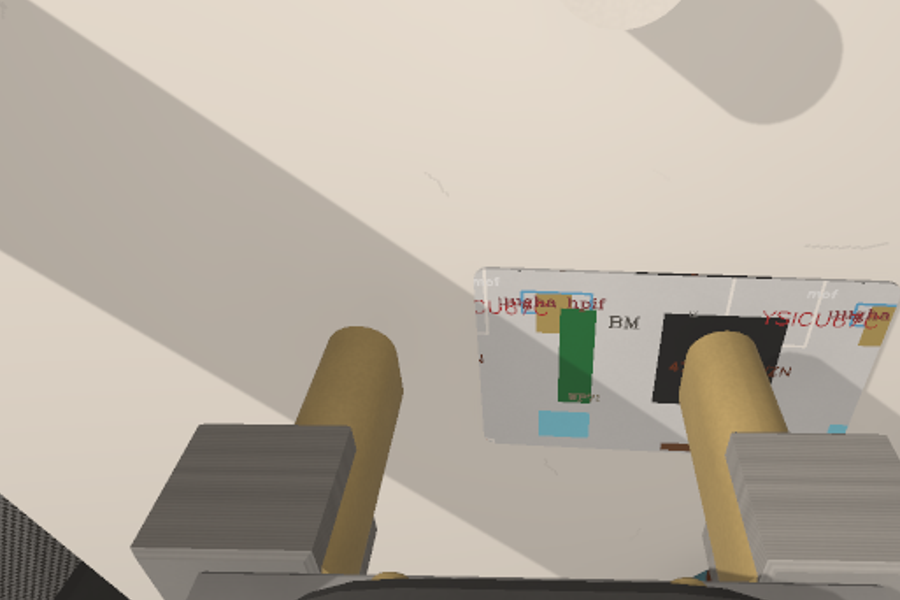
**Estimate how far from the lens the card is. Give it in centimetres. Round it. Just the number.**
14

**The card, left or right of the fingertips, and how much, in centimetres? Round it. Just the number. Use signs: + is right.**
2

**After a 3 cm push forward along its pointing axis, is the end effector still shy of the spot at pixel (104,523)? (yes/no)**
no

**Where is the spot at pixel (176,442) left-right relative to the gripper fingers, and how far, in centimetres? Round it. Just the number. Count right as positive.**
-10

